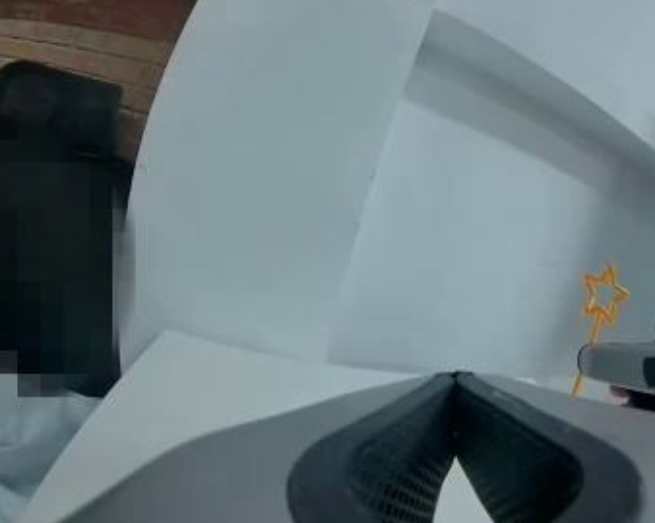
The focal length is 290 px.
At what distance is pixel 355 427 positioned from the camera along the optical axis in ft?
0.251

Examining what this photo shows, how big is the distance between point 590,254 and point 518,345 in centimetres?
39.2

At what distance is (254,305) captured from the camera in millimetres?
544

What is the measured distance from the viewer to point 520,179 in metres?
0.633

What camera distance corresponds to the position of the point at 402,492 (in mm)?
78

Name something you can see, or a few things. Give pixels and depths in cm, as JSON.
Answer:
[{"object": "star stick", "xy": [605, 295], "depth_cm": 69.4}]

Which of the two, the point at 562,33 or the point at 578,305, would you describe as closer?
the point at 562,33

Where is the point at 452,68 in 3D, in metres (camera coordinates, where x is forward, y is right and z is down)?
(0.577, 0.270, -0.476)

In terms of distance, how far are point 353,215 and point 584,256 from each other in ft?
2.542

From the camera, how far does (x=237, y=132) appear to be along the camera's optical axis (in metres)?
0.476

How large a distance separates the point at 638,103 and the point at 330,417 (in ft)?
3.174

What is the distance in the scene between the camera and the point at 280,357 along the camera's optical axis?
55.5cm

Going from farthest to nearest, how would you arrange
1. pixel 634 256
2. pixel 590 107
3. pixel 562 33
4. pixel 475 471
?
pixel 634 256
pixel 590 107
pixel 562 33
pixel 475 471

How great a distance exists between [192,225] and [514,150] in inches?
29.37

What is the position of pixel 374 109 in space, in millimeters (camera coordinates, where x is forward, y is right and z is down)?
(452, 66, -254)

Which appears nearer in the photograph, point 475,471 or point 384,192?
point 475,471

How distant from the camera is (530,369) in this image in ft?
2.569

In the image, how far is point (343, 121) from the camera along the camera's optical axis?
18.14 inches
